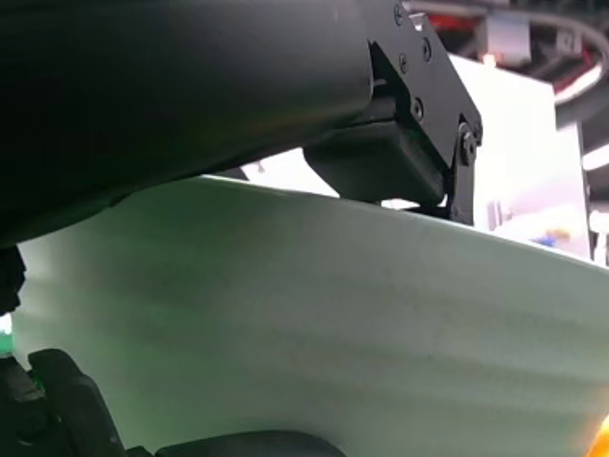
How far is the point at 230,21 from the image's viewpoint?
2.69 inches

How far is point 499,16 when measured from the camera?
4907 mm

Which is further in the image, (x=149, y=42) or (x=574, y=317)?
(x=574, y=317)

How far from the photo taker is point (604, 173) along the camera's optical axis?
19.603 feet

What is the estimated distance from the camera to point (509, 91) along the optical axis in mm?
2596

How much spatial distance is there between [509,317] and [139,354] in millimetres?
65

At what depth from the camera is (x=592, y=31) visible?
4924mm

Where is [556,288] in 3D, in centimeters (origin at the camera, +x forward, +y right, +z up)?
(10.6, 4.4, -1.0)

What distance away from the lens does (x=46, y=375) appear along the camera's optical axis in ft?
0.251

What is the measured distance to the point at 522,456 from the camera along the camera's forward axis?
0.118 meters

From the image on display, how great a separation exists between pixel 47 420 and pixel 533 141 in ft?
9.140

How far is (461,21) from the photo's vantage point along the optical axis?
16.454ft

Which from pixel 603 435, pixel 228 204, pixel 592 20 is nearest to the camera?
pixel 228 204

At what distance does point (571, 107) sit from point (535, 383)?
6.383 meters

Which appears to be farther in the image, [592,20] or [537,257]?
[592,20]

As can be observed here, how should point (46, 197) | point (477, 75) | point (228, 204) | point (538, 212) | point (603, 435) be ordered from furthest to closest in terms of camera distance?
point (477, 75), point (538, 212), point (603, 435), point (228, 204), point (46, 197)

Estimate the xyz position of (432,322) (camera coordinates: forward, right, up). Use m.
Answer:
(0.101, 0.021, -0.015)

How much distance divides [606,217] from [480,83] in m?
4.171

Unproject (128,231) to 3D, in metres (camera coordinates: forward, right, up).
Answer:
(0.109, -0.029, -0.001)

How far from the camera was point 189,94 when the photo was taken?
66 millimetres

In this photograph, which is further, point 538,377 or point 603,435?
point 603,435

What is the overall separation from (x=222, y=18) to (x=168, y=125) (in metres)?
0.013
